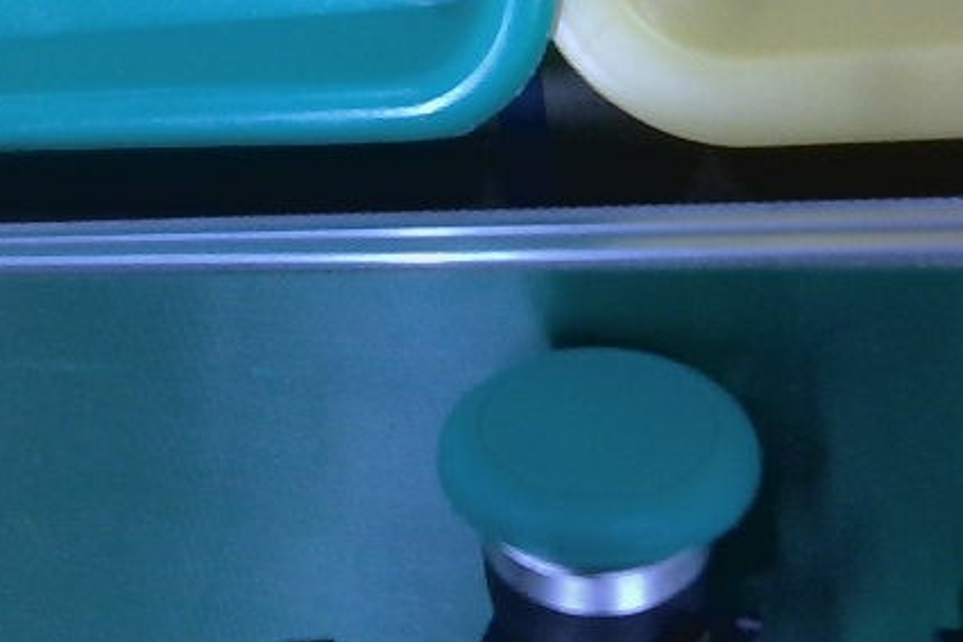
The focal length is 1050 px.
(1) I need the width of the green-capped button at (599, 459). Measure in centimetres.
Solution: 4.1 cm
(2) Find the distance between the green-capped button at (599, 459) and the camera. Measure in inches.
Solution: 5.2 in
